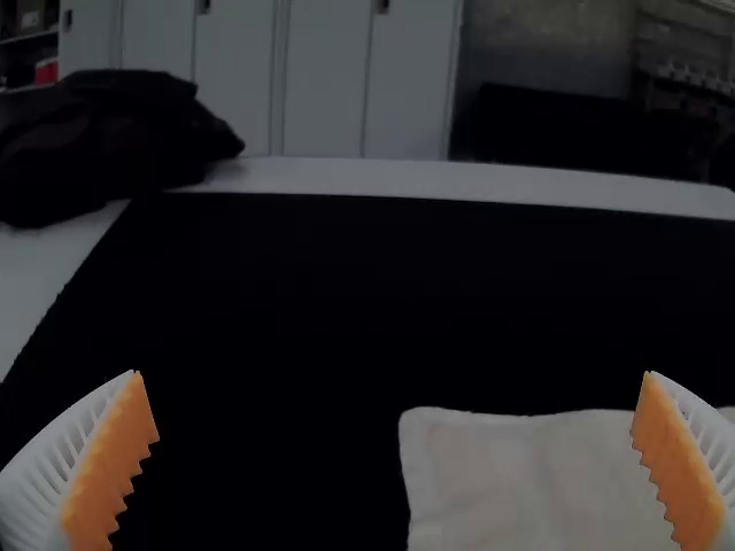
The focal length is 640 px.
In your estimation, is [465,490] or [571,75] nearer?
[465,490]

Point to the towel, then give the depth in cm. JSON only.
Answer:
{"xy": [517, 483], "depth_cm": 38.7}

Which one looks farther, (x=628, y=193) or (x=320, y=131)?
(x=320, y=131)

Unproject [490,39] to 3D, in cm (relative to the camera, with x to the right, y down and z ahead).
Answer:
(54.9, -150.6, 356.2)

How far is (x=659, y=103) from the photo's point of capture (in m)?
3.667

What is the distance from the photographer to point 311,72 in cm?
317.4

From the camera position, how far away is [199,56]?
3.024 m

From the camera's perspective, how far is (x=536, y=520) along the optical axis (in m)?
0.355

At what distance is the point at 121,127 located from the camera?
0.762m

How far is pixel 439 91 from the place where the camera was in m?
3.294

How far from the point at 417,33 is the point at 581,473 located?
3.106m

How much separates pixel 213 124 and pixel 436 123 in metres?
2.597

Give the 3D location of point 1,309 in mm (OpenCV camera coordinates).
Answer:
(-415, 23, 531)

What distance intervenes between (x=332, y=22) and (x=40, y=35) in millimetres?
1769

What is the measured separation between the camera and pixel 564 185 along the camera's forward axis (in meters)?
1.046

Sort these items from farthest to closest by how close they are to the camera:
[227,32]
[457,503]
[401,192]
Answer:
[227,32] → [401,192] → [457,503]

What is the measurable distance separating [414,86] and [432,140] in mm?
328

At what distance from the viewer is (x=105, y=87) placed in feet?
2.751
